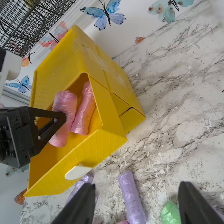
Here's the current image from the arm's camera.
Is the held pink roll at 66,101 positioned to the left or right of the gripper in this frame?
left
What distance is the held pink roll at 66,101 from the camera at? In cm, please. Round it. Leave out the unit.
26
